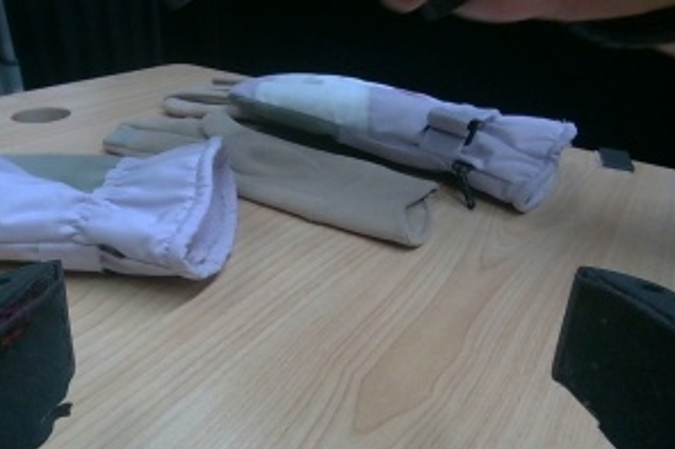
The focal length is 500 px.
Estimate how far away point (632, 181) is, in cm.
34.9
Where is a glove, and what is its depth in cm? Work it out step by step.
Position in the image: (429, 133)
Edge pixels: (233, 101), (554, 169)
Size in pixels = sqrt((554 - 233)**2 + (169 - 101)**2) = 328 px
Real size ~ 22.7 cm
Distance = focal length * real size / size in pixels = 500 * 22.7 / 328 = 34.6 cm
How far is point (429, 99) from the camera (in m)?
0.34
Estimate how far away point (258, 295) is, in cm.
22.3
